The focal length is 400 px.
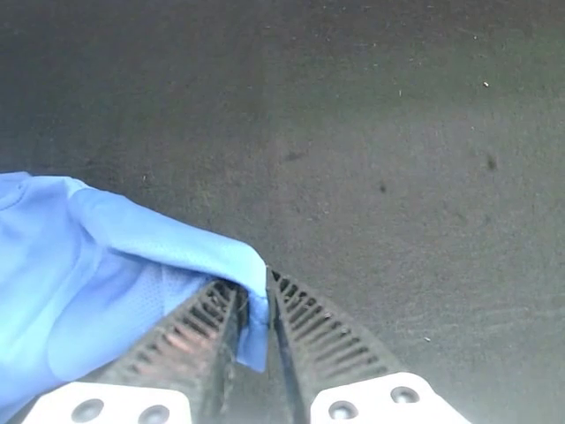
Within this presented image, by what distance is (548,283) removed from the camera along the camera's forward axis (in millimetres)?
253

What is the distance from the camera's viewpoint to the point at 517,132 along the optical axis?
271mm

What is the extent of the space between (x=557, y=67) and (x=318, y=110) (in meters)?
0.175

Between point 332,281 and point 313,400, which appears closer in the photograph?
point 313,400

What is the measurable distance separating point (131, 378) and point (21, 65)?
26.0 cm

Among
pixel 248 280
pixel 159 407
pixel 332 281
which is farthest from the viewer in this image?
pixel 332 281

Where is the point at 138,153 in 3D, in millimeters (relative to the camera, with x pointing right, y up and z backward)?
(-89, 33, -255)

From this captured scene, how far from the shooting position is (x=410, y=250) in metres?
0.252

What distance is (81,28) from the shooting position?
269mm

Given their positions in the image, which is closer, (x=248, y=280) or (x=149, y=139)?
(x=248, y=280)

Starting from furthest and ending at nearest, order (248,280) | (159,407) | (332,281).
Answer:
1. (332,281)
2. (248,280)
3. (159,407)

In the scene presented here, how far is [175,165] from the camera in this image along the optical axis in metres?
0.254

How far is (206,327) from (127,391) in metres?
0.026

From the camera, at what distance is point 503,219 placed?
0.259 metres

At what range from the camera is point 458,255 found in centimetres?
25.3

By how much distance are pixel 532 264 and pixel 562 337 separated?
0.047m

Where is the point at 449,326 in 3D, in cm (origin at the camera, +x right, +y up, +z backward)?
(10.4, -7.3, -24.4)

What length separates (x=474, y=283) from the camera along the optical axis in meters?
0.250

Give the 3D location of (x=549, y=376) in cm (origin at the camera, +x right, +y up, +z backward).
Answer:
(16.4, -10.4, -24.2)

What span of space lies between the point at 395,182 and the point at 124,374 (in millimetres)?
213

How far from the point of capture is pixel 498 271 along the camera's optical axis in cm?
25.2
